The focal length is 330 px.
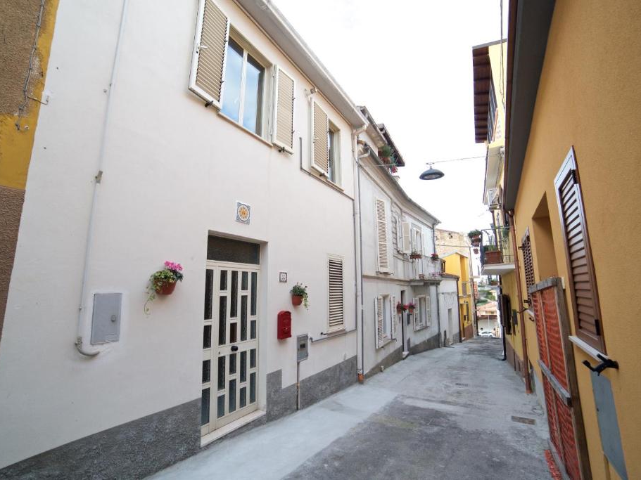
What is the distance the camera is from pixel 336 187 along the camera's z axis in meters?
7.92

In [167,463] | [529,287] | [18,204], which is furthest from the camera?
[529,287]

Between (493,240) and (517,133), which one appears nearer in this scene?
(517,133)

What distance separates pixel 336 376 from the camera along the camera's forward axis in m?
7.04

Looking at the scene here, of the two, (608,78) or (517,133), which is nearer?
(608,78)

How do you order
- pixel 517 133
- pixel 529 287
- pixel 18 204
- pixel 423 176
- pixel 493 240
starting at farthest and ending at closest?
1. pixel 493 240
2. pixel 423 176
3. pixel 529 287
4. pixel 517 133
5. pixel 18 204

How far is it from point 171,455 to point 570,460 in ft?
13.6

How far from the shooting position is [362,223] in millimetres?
9211

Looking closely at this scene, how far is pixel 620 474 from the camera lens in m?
2.09

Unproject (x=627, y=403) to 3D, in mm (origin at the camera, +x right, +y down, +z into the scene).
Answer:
(1703, 911, 1875)

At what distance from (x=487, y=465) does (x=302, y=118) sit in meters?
6.50

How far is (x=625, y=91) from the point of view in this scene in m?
1.56

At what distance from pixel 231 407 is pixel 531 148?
218 inches

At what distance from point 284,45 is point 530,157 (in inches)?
185

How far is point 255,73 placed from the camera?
5898 mm

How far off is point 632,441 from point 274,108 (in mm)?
5935

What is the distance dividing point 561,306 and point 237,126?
465 centimetres

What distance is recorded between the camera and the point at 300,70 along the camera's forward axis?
273 inches

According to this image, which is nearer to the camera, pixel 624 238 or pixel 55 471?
pixel 624 238

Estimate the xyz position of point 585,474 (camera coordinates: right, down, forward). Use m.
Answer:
(2.22, 1.96, 2.81)

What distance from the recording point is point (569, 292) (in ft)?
9.90

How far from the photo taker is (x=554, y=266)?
5.14 m

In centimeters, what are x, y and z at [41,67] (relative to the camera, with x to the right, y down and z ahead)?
(-254, -158, 291)
